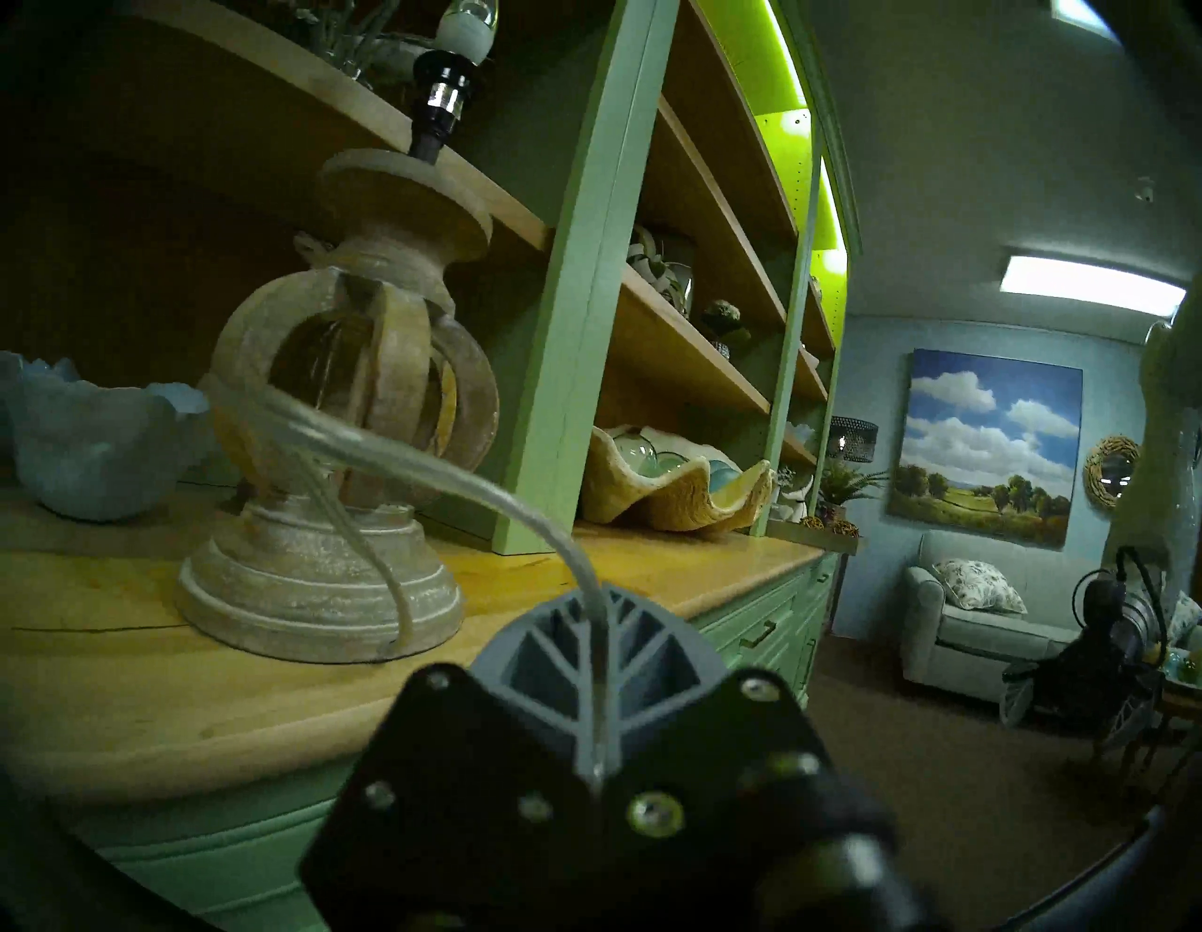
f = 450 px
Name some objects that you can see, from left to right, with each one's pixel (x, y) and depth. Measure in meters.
1. wooden table lamp: [430, 243], 0.220 m
2. green wooden hutch: [595, 376], 0.495 m
3. giant clam shell bowl: [648, 477], 0.783 m
4. green potted plant: [841, 483], 2.831 m
5. dark lampshade: [852, 439], 3.064 m
6. light gray sofa: [944, 645], 2.085 m
7. patterned throw pillow: [970, 585], 2.263 m
8. landscape painting: [990, 445], 2.660 m

